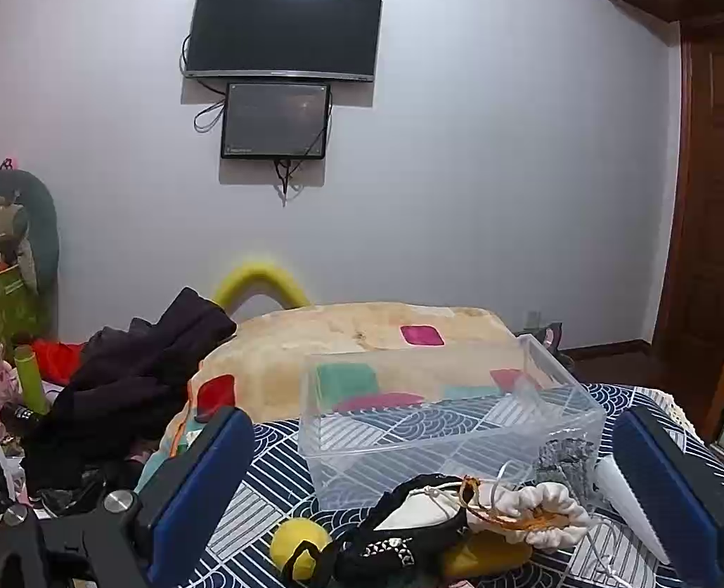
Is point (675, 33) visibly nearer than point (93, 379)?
No

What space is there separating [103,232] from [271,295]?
0.769m

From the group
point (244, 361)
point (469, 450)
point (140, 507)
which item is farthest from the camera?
point (244, 361)

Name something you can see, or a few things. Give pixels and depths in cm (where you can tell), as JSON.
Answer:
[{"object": "patterned blanket", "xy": [364, 346]}, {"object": "empty clear plastic box", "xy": [442, 416]}, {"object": "yellow ball", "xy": [292, 537]}, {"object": "white drawstring pouch", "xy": [543, 501], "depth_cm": 22.8}]

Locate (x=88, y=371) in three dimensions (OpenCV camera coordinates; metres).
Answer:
(-0.618, 0.169, 0.813)

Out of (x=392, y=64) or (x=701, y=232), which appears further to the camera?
(x=701, y=232)

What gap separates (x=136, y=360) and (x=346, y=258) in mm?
1043

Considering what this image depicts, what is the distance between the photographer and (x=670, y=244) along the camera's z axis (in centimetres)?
195.5

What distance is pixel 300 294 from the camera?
1742 millimetres

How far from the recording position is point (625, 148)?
6.054 feet

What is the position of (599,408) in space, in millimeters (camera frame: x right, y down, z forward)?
(200, 101, 321)

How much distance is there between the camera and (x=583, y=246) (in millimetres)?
1954

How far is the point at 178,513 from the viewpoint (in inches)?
2.99

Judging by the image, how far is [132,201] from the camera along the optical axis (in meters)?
1.526

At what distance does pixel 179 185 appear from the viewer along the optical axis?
5.089 feet

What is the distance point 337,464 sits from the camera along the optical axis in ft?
1.035

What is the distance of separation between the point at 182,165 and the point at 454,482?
1.594m

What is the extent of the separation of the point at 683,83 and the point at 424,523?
2.603 m
